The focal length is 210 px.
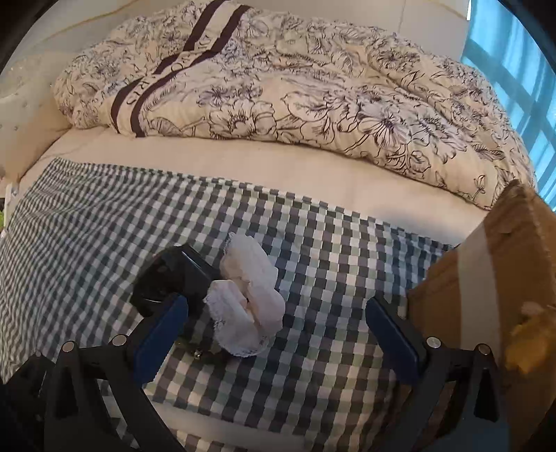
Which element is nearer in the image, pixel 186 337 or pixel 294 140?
pixel 186 337

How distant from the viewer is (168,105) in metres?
0.299

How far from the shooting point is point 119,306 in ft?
0.510

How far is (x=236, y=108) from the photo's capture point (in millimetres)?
279

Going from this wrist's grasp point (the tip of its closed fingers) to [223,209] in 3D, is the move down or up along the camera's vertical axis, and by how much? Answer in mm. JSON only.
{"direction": "up", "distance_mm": 63}

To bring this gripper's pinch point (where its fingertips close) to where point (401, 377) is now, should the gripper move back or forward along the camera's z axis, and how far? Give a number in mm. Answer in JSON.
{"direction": "back", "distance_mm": 67}

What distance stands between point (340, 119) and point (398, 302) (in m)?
0.238

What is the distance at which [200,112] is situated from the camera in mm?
289

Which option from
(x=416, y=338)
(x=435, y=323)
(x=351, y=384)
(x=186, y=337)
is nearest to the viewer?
(x=416, y=338)

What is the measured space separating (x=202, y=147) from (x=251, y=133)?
0.081 meters

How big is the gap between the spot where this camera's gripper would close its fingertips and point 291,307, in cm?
4.8

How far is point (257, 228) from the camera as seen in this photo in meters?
0.215

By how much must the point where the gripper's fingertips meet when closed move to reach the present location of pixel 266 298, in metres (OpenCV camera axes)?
(-0.008, 0.005, 0.002)

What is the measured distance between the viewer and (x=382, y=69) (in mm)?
357

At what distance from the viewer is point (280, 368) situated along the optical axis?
0.141 metres

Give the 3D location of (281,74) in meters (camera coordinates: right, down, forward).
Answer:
(0.008, -0.302, 0.325)

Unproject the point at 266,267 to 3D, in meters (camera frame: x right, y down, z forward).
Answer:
(-0.008, 0.024, 0.149)

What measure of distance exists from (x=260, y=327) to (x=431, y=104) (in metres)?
0.478

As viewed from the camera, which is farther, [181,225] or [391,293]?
[181,225]

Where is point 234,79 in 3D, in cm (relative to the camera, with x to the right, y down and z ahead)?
(-8.3, -29.7, 33.1)

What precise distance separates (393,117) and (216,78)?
1.116 feet

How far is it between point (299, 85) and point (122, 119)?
38.2 cm

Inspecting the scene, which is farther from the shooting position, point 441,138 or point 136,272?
point 441,138

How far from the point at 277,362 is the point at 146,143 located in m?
0.409

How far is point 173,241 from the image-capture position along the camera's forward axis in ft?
0.664

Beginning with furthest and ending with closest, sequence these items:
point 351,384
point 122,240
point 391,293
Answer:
1. point 122,240
2. point 391,293
3. point 351,384

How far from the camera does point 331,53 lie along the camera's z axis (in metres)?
0.391
